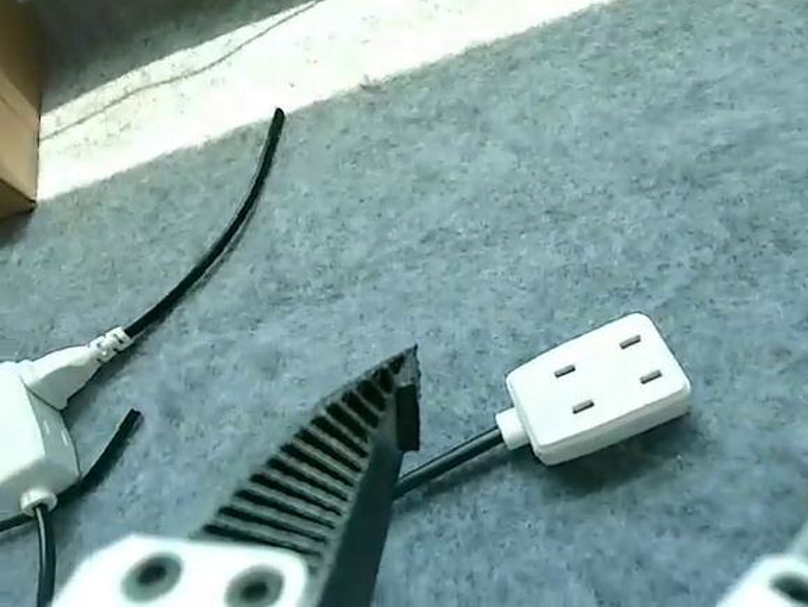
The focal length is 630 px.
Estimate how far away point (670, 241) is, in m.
0.224
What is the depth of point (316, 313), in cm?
24.6
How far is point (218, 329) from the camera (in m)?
0.254
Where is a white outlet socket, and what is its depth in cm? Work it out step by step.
Location: (600, 386)
Edges: (520, 423), (674, 356)
Apparent span = √((674 - 520)² + (423 - 356)²) = 168 px
Physical span ≈ 5.0 cm
Distance from the camera = focal length · physical span / apparent span = 630 · 5.0 / 168 = 18.8 cm
